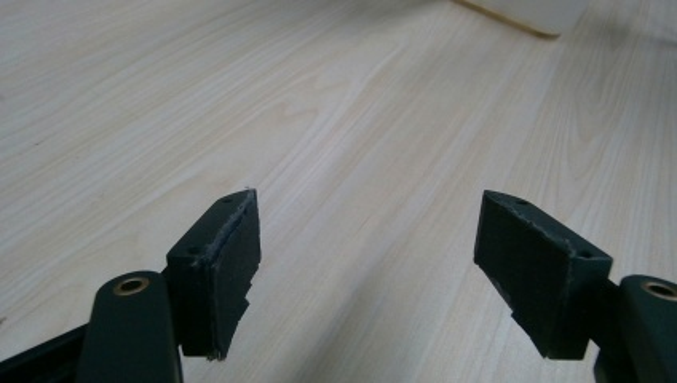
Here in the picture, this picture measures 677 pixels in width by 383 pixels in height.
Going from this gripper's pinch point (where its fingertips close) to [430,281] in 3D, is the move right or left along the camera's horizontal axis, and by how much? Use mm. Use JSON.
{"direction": "right", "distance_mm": 36}

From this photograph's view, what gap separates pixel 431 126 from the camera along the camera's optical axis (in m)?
0.239

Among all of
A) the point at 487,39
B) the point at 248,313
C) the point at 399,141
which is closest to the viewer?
the point at 248,313

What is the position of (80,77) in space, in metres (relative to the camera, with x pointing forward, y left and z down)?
(0.235, 0.177, -0.078)

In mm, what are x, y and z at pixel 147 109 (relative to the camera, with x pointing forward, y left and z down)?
(223, 124, -54)

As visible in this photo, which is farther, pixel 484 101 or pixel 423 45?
pixel 423 45

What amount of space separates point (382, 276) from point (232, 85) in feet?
0.553

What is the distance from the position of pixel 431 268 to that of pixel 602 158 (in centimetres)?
16.0

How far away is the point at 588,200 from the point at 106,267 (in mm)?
271

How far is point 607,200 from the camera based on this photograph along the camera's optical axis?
0.215m

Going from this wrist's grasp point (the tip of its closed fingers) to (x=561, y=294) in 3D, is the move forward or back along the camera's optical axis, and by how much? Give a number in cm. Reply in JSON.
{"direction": "back", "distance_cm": 4.7}

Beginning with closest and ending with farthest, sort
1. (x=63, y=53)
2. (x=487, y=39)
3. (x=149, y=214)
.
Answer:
1. (x=149, y=214)
2. (x=63, y=53)
3. (x=487, y=39)

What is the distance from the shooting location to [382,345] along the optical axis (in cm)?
15.3

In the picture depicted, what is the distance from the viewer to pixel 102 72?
0.788 ft

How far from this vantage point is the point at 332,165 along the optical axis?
211mm

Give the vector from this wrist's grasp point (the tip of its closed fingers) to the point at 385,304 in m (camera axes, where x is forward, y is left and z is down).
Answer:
(0.051, -0.013, 0.046)

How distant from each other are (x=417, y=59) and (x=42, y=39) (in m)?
0.286

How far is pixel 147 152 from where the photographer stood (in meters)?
0.203

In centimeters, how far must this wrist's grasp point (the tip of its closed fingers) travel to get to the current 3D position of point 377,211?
8.2

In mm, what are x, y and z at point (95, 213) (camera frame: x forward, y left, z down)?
(177, 126, 11)

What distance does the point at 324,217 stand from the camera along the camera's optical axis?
189mm

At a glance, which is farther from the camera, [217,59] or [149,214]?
[217,59]

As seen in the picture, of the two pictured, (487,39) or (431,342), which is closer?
(431,342)

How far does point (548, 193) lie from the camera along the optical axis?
0.701 feet

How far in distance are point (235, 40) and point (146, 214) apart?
166 mm

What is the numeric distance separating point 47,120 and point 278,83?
145 millimetres

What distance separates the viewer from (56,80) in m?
0.231
